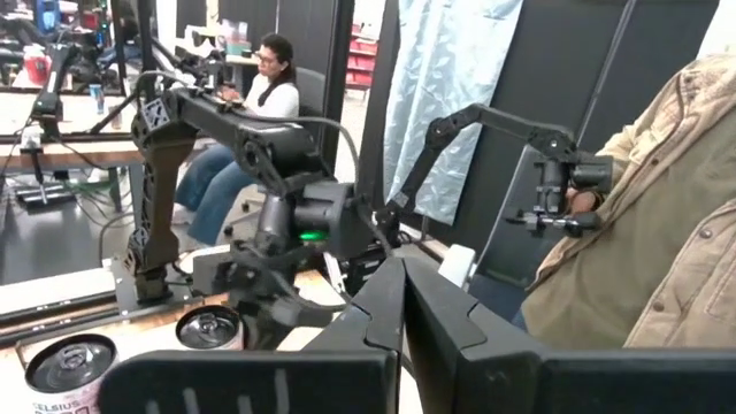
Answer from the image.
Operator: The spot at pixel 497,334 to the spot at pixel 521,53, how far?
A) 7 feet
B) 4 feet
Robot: A
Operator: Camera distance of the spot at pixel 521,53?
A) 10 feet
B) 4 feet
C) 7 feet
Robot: C
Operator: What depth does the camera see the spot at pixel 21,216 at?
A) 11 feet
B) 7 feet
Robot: B
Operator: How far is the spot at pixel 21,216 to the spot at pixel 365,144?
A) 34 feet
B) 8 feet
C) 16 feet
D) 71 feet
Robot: B
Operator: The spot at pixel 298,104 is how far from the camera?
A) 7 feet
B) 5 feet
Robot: A
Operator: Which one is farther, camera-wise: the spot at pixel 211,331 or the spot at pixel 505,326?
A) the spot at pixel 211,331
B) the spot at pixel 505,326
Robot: A
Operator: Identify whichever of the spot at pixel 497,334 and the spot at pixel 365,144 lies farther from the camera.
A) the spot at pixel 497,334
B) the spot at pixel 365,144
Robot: B
